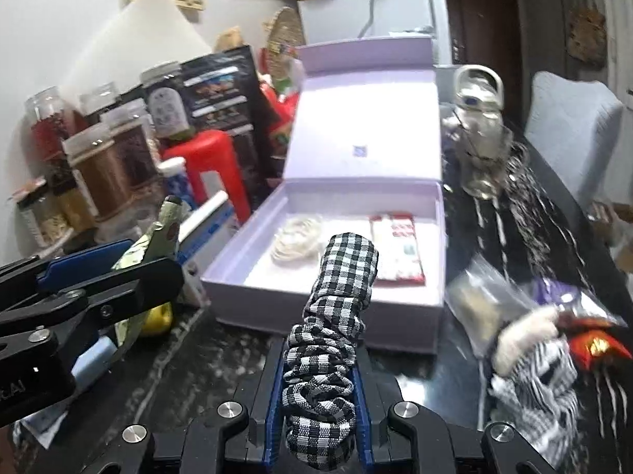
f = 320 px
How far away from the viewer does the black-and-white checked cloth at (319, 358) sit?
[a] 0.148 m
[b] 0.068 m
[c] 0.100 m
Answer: [c]
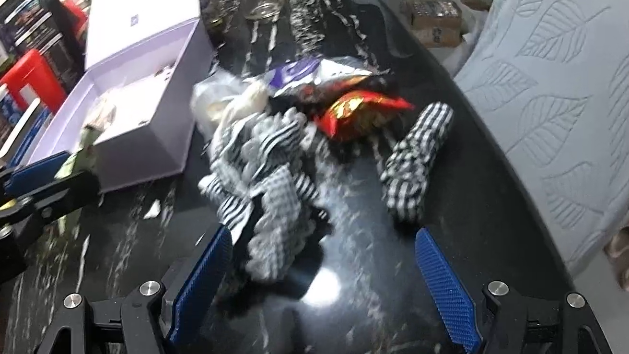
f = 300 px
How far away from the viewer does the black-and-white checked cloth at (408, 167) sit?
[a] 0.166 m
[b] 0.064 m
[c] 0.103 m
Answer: [a]
